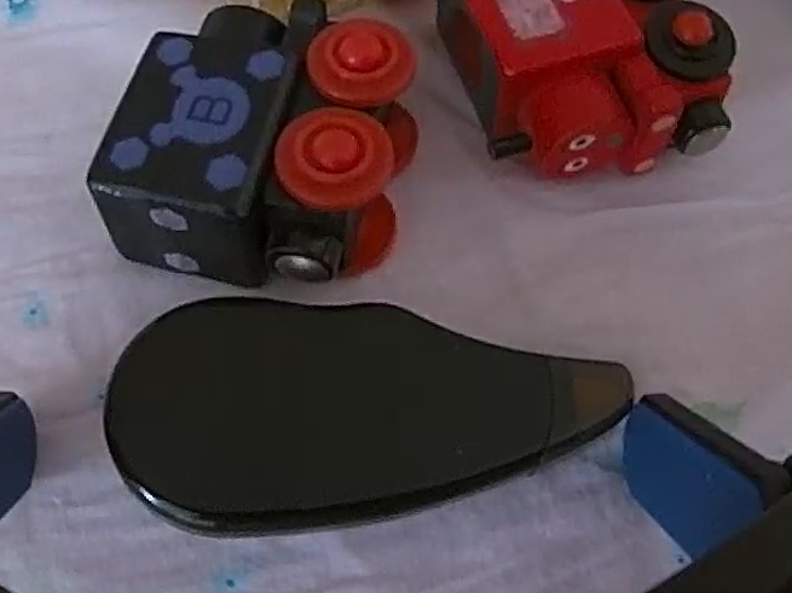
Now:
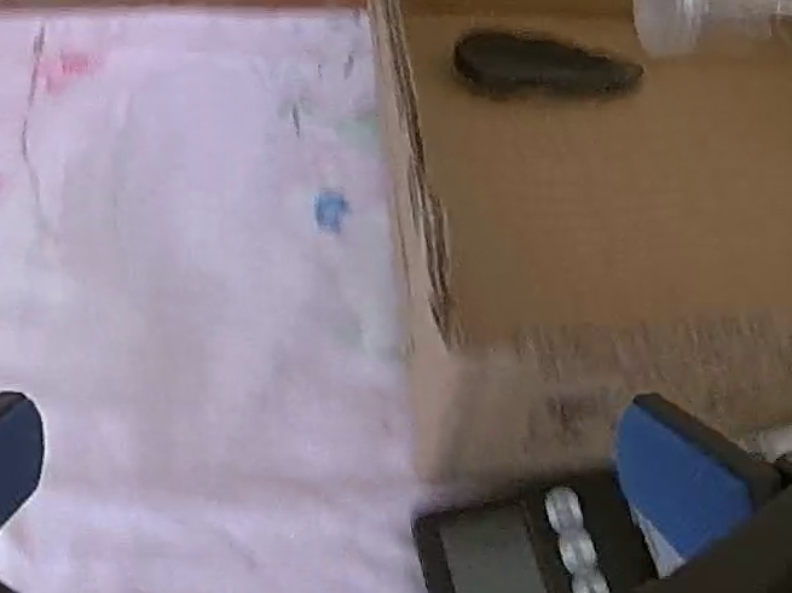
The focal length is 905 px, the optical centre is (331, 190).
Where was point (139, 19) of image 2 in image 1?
out of view
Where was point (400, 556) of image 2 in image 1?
out of view
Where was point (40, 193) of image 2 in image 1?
out of view
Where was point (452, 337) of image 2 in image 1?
out of view
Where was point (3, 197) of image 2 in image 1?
out of view
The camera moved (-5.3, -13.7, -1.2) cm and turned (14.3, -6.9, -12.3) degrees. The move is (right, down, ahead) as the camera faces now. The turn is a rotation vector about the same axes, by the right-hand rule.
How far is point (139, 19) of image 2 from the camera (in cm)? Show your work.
In image 1: out of view, so can't triangulate
Depth ≈ 42.2 cm
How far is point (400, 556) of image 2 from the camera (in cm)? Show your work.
In image 1: out of view, so can't triangulate
Depth ≈ 24.9 cm
